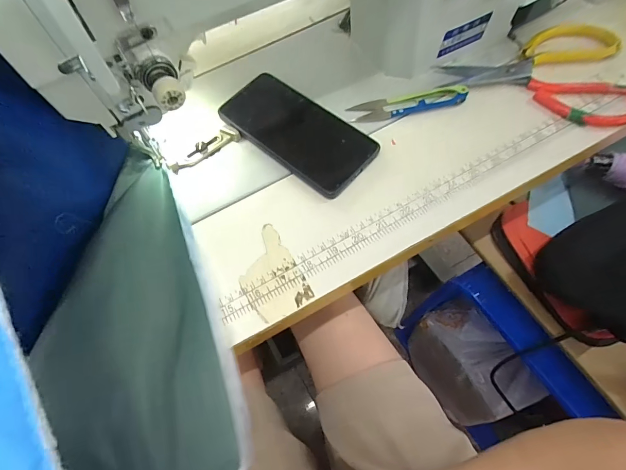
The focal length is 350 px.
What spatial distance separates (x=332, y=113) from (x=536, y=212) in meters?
0.456

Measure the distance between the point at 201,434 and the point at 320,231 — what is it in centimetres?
18.6

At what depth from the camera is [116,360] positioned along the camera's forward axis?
0.857ft

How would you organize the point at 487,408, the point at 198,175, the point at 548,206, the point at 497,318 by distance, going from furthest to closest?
1. the point at 487,408
2. the point at 548,206
3. the point at 497,318
4. the point at 198,175

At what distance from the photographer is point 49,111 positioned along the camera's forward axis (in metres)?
0.233

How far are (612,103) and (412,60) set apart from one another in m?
0.188

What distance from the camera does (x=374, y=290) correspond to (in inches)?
19.35

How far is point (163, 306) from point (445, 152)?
298 mm

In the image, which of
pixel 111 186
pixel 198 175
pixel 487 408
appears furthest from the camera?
pixel 487 408

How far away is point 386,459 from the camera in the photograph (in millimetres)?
390

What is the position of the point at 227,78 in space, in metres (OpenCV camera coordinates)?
(-0.103, -0.185, 0.409)

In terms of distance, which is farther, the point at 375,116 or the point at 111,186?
the point at 375,116

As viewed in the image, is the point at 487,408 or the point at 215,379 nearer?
the point at 215,379

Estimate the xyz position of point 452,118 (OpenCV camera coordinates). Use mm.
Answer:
(138, -117, 368)

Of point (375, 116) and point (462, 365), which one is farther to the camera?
point (462, 365)

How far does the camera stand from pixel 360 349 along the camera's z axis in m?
0.450

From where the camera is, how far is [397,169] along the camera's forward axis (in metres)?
0.350

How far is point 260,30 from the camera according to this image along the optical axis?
43.4cm

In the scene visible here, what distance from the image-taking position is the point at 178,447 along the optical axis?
0.242 meters

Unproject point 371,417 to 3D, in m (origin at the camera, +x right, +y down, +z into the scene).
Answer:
(0.064, 0.205, 0.405)

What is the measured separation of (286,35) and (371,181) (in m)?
0.225

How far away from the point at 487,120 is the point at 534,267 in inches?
10.73

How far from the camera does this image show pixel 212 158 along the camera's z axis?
1.174 ft
